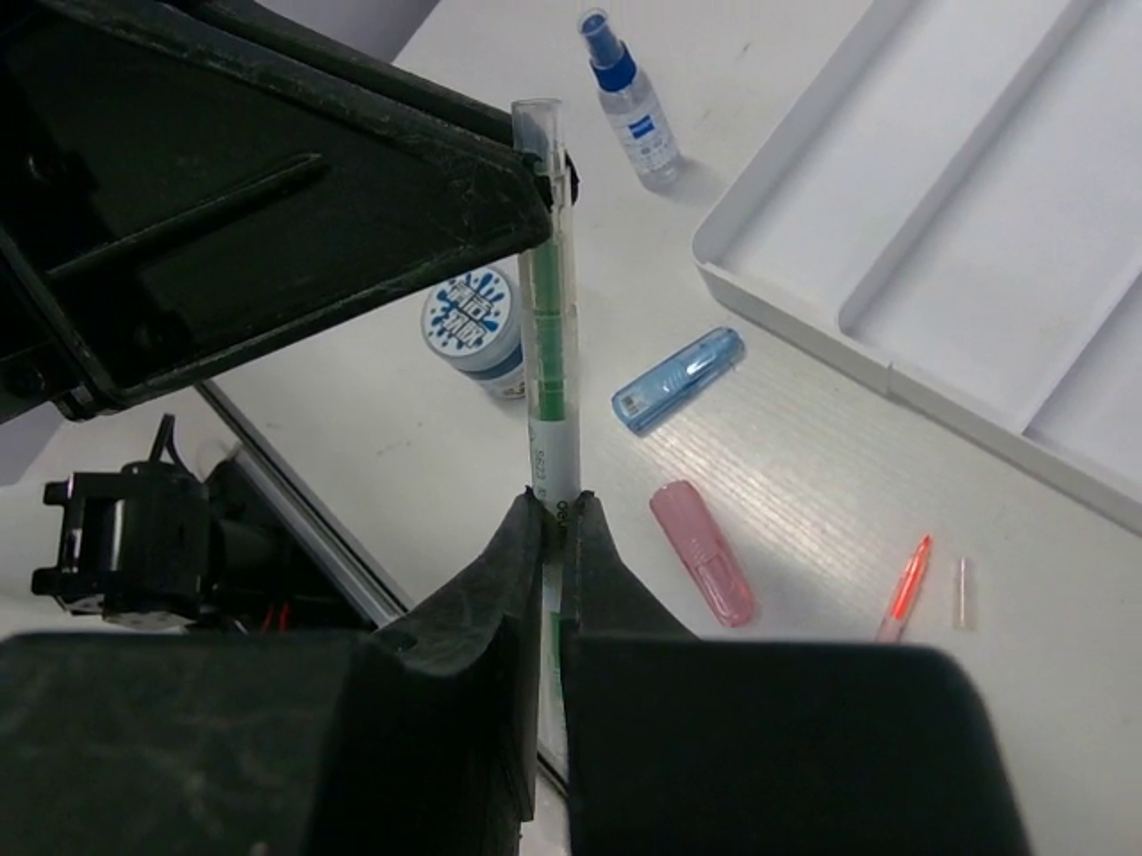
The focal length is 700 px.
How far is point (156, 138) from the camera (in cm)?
11.0
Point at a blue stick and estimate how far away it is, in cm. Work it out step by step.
Pixel: (677, 378)
Edge pixels: (621, 420), (737, 333)
Span in pixels = sqrt((737 - 621)^2 + (420 - 333)^2) = 145 px
Real span ≈ 8.5 cm
Depth = focal length * real span / span in pixels = 700 * 8.5 / 145 = 41.0 cm
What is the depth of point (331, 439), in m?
0.515
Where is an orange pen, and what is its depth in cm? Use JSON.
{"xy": [902, 589], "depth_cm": 34.3}
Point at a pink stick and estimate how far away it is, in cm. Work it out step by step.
Pixel: (702, 553)
Edge pixels: (665, 485), (747, 623)
Span in pixels = sqrt((747 - 665)^2 + (623 - 485)^2) = 161 px
Real span ≈ 8.5 cm
Depth = focal length * real span / span in pixels = 700 * 8.5 / 161 = 37.0 cm
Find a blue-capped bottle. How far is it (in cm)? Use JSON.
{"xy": [634, 122], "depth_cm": 41.1}
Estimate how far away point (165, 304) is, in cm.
12.2
